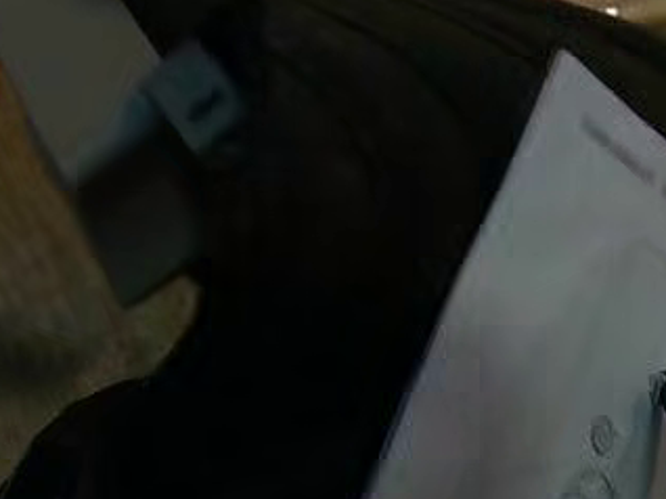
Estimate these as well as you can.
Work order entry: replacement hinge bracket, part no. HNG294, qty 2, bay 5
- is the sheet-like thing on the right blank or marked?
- It's marked, with a blurry dark line near the top and some small round marks lower down.
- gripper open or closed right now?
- Can't tell, jaws not clearly visible
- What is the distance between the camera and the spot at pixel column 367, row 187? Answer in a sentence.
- The range from the camera to the spot at pixel column 367, row 187 is 0.097 metres.
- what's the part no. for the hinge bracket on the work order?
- The hinge bracket's part number is HNG294.
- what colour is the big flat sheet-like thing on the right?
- White, greyish in the dim light
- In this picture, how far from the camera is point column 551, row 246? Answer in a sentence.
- Measured from the camera, point column 551, row 246 is 0.102 metres away.
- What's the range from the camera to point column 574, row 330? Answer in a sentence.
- Point column 574, row 330 appears at a camera distance of 0.102 metres.
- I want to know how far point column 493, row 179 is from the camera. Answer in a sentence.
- Relative to the camera, point column 493, row 179 sits at a depth of 0.099 metres.
